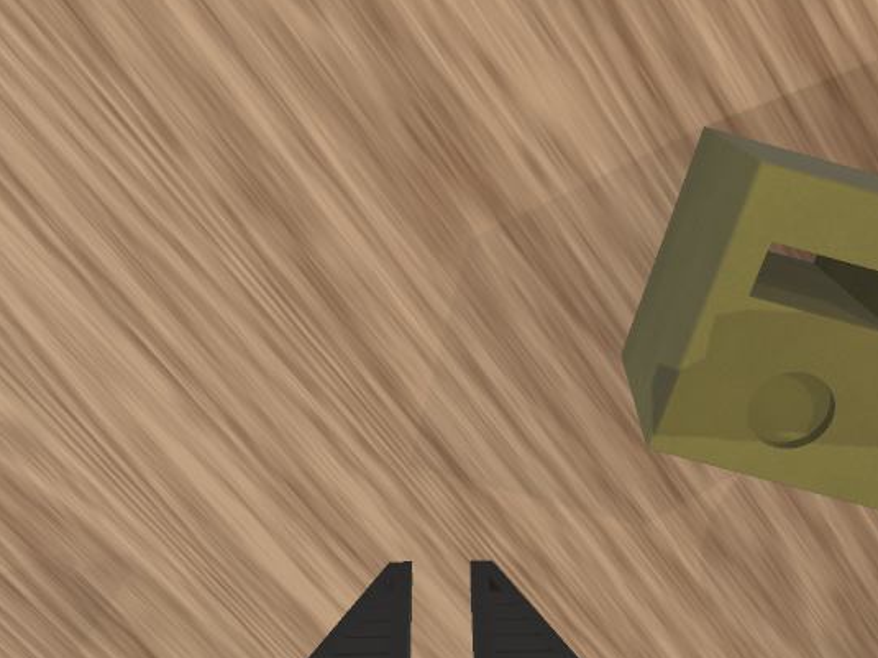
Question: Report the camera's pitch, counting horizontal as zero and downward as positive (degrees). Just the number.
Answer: 69

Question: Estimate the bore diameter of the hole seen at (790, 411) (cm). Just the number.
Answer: 2

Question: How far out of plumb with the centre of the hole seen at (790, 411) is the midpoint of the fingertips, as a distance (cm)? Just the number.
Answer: 8

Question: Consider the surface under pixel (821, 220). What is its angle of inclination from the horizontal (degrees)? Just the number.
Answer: 0

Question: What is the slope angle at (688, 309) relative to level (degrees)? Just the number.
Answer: 90

